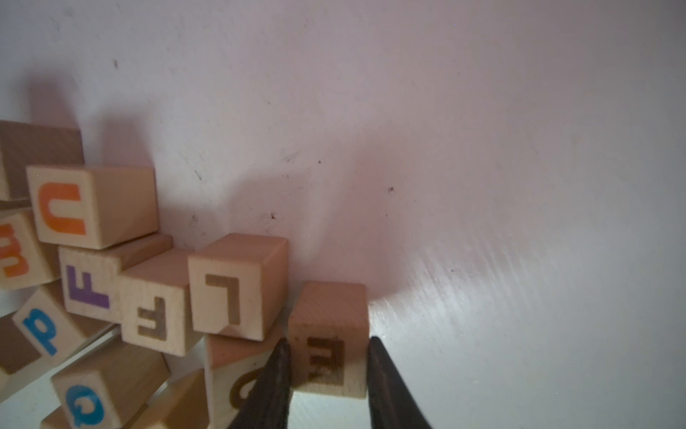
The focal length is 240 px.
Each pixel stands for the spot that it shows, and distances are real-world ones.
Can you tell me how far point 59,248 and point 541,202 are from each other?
0.653 ft

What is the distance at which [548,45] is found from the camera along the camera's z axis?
3.41 inches

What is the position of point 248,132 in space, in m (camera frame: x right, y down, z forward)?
(-0.037, -0.034, 0.106)

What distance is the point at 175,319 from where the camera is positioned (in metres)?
0.095

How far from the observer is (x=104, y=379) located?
0.111 metres

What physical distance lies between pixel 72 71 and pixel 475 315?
0.213 metres

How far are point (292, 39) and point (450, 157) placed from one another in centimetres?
7.8

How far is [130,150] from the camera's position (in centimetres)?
11.5

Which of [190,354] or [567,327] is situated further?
[190,354]

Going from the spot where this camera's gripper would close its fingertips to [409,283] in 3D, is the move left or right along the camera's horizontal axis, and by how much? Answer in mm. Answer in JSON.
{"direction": "right", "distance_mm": 34}

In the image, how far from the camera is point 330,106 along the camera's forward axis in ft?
0.329

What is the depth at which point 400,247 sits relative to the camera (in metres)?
0.107

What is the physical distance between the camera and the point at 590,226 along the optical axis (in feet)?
0.313

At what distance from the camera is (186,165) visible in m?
0.112

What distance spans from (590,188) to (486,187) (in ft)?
0.122

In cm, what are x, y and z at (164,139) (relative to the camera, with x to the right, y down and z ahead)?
(-7.8, -3.3, 11.2)

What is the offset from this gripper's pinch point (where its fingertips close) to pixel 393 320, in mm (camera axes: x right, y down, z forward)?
(28, -4, 19)

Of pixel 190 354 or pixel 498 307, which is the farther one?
pixel 190 354

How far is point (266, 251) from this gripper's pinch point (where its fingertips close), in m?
0.046

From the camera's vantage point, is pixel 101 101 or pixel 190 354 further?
pixel 190 354

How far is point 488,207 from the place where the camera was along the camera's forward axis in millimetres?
100

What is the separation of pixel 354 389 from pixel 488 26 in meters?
0.133

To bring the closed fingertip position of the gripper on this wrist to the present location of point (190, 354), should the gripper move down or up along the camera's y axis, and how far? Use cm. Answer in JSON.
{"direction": "down", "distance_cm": 2.3}

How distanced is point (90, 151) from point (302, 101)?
0.355 ft

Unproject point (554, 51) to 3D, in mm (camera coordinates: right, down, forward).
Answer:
(80, -55, 87)
